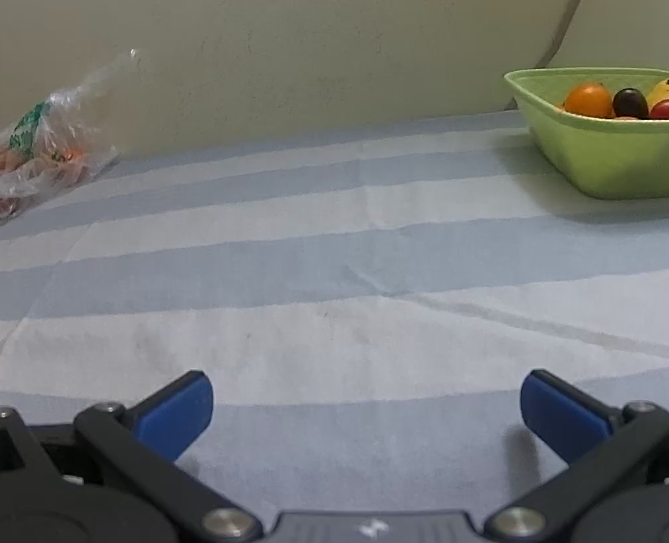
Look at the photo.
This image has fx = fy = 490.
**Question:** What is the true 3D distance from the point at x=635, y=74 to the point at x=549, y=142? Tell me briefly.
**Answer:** Somewhere around 16.1 centimetres.

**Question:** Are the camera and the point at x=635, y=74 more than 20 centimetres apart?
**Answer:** Yes.

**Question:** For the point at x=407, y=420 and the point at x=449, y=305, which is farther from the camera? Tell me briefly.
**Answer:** Looks like the point at x=449, y=305.

